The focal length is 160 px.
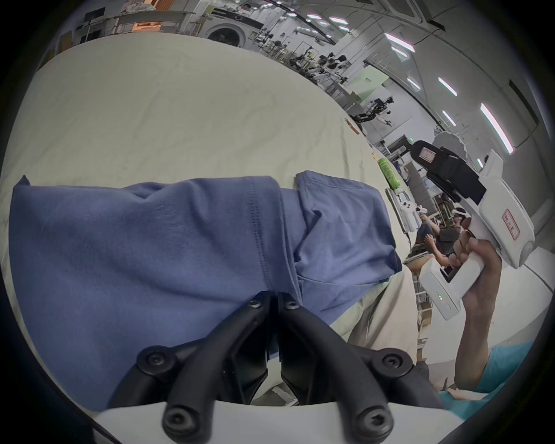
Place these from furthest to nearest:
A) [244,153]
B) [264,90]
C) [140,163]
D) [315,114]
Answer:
1. [315,114]
2. [264,90]
3. [244,153]
4. [140,163]

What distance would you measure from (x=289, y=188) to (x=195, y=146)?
10.6 cm

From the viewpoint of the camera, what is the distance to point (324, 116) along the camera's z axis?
0.426m

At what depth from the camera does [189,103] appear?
0.146 meters

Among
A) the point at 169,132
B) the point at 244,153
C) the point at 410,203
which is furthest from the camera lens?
the point at 410,203

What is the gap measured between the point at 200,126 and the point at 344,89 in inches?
212.69

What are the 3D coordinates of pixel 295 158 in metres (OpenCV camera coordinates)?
(0.024, -0.089, 0.215)

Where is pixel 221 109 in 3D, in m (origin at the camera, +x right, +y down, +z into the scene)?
(-0.073, -0.147, 0.172)

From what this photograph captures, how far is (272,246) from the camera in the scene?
4.41 inches

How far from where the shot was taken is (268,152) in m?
0.185

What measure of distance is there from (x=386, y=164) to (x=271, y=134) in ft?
2.087

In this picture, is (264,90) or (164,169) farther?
(264,90)

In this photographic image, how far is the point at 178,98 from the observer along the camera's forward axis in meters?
0.138

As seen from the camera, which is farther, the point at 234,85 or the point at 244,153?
the point at 234,85

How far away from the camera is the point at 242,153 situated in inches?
6.28

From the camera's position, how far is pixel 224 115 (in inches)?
6.68

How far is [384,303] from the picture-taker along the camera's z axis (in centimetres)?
27.9

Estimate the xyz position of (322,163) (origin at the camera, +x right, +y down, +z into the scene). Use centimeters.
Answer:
(7.4, -9.9, 25.6)

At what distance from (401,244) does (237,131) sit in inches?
18.74

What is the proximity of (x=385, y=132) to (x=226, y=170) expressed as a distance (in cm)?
526.1

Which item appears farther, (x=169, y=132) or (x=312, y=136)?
(x=312, y=136)

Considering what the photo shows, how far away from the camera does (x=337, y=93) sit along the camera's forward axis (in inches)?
176.80

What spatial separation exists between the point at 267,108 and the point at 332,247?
246mm
